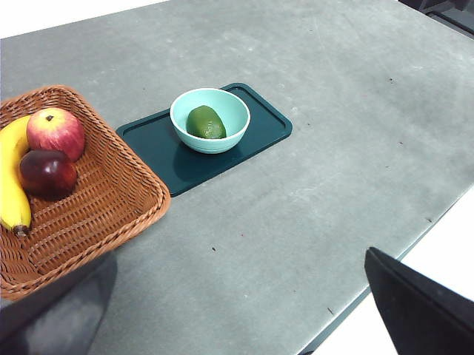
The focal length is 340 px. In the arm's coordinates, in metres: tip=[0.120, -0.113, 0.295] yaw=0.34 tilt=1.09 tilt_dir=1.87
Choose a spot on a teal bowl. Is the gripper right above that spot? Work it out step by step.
Teal bowl: pixel (236, 115)
Going straight down, the gripper lands: below the image
Error right in the image ~ 0.007 m
Error up in the image ~ 0.373 m
Image right, in the arm's axes = (cos(yaw), sin(yaw)) = (cos(0.34), sin(0.34)) = (0.943, 0.333)
Image up, in the arm's axes = (-sin(yaw), cos(yaw)) = (-0.333, 0.943)
Move = error right * image right + error up * image up = 0.007 * (0.943, 0.333) + 0.373 * (-0.333, 0.943) = (-0.118, 0.354) m
Target = tip + move = (0.120, -0.113) + (-0.118, 0.354) = (0.002, 0.241) m
Distance to move = sqrt((-0.118)**2 + 0.354**2) = 0.373 m
Lined up (within 0.02 m)? 0.373 >= 0.02, so no
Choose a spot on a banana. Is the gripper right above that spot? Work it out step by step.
Banana: pixel (11, 178)
Going straight down, the gripper lands: below the image
Error right in the image ~ -0.266 m
Error up in the image ~ 0.215 m
Image right, in the arm's axes = (cos(yaw), sin(yaw)) = (cos(0.34), sin(0.34)) = (0.943, 0.333)
Image up, in the arm's axes = (-sin(yaw), cos(yaw)) = (-0.333, 0.943)
Move = error right * image right + error up * image up = -0.266 * (0.943, 0.333) + 0.215 * (-0.333, 0.943) = (-0.322, 0.114) m
Target = tip + move = (0.120, -0.113) + (-0.322, 0.114) = (-0.202, 0.001) m
Distance to move = sqrt((-0.322)**2 + 0.114**2) = 0.342 m
Lined up (within 0.02 m)? 0.342 >= 0.02, so no
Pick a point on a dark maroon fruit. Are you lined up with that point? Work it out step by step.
Dark maroon fruit: pixel (48, 174)
Going straight down, the gripper lands: below the image
Error right in the image ~ -0.217 m
Error up in the image ~ 0.214 m
Image right, in the arm's axes = (cos(yaw), sin(yaw)) = (cos(0.34), sin(0.34)) = (0.943, 0.333)
Image up, in the arm's axes = (-sin(yaw), cos(yaw)) = (-0.333, 0.943)
Move = error right * image right + error up * image up = -0.217 * (0.943, 0.333) + 0.214 * (-0.333, 0.943) = (-0.276, 0.130) m
Target = tip + move = (0.120, -0.113) + (-0.276, 0.130) = (-0.156, 0.017) m
Distance to move = sqrt((-0.276)**2 + 0.130**2) = 0.305 m
Lined up (within 0.02 m)? 0.305 >= 0.02, so no
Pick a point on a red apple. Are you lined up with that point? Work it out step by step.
Red apple: pixel (55, 132)
Going straight down, the gripper lands: below the image
Error right in the image ~ -0.225 m
Error up in the image ~ 0.273 m
Image right, in the arm's axes = (cos(yaw), sin(yaw)) = (cos(0.34), sin(0.34)) = (0.943, 0.333)
Image up, in the arm's axes = (-sin(yaw), cos(yaw)) = (-0.333, 0.943)
Move = error right * image right + error up * image up = -0.225 * (0.943, 0.333) + 0.273 * (-0.333, 0.943) = (-0.303, 0.183) m
Target = tip + move = (0.120, -0.113) + (-0.303, 0.183) = (-0.183, 0.070) m
Distance to move = sqrt((-0.303)**2 + 0.183**2) = 0.354 m
Lined up (within 0.02 m)? 0.354 >= 0.02, so no
